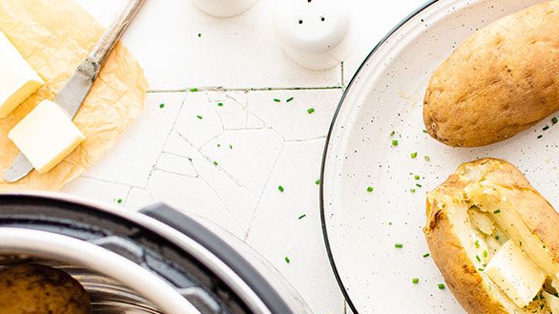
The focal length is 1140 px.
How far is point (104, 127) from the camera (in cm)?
69.3
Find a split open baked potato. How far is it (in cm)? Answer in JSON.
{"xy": [516, 263], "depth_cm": 64.4}
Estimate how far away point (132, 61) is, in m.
0.698
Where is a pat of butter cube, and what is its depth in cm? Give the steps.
Location: (46, 136)
Opposite edges: (26, 156), (67, 115)
Span in the image = √((67 - 26)² + (156 - 115)²) = 58 px
Actual span ≈ 3.4 cm
Depth = focal length · actual span / span in the image = 1140 · 3.4 / 58 = 66.8 cm
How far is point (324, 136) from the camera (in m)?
0.697
